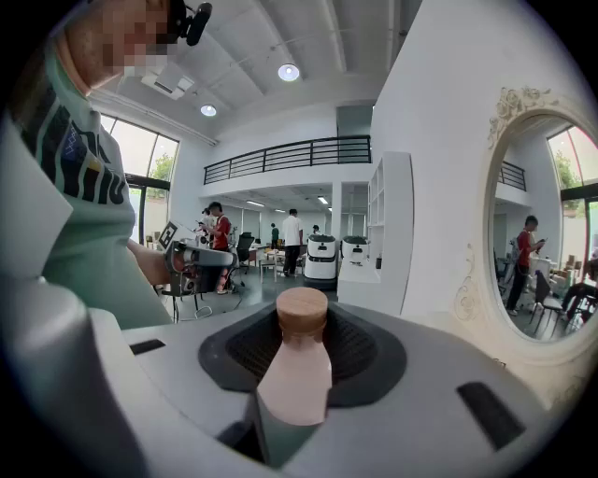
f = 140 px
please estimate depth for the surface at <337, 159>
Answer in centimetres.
336.6 cm
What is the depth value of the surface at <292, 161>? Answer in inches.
147.9 in
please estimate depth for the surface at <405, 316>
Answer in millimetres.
914 mm
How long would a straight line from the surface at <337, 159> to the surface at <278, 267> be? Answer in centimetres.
340.6 cm
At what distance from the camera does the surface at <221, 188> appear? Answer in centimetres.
459.3 cm
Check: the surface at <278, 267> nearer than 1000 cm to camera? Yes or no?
Yes
